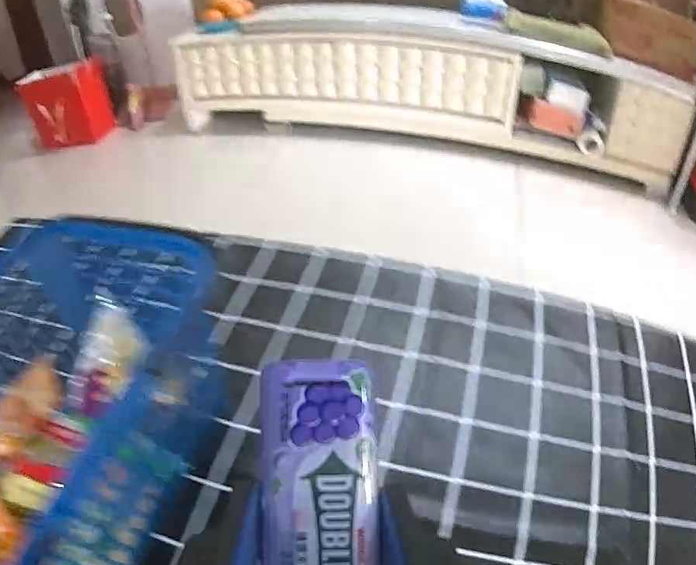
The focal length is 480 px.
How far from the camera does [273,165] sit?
1.475 metres

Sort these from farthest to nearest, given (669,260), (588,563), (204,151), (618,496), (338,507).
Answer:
(204,151) > (669,260) > (618,496) > (588,563) > (338,507)

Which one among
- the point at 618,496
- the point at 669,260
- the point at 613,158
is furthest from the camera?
the point at 613,158

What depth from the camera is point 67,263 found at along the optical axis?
30.5cm

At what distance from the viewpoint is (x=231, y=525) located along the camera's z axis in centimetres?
8.8

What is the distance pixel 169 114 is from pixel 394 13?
1.046m

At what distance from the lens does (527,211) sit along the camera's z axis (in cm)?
128.0

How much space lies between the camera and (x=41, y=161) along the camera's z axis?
174.7 centimetres

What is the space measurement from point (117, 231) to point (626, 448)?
1.277 feet

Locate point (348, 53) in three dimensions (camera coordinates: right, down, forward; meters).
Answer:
(0.011, -0.741, 1.397)

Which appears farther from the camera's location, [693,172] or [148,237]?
[693,172]

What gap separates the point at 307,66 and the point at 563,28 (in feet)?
2.691

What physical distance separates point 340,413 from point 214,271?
0.511ft

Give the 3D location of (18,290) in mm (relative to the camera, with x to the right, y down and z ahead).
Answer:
(-236, -5, 283)

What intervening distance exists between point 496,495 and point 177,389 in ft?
0.695

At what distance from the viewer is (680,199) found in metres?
1.339

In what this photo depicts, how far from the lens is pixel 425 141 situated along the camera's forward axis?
156.3 cm

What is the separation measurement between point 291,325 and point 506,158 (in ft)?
4.361

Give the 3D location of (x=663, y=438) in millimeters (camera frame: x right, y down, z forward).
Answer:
(253, 109, 300)

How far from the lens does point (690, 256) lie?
118.0cm

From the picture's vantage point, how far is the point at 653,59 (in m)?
1.148

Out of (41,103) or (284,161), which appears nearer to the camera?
(284,161)

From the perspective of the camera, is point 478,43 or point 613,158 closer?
point 478,43
